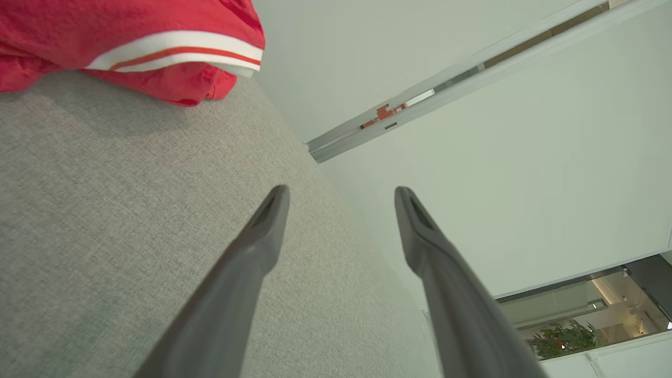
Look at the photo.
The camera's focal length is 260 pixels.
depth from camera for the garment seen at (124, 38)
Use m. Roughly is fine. about 0.13 m
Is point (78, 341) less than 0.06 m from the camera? no
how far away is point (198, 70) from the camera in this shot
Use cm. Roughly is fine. about 20 cm
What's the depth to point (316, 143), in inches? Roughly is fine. about 31 in
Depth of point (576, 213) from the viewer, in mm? about 857 mm
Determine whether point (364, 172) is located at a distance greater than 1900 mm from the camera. no
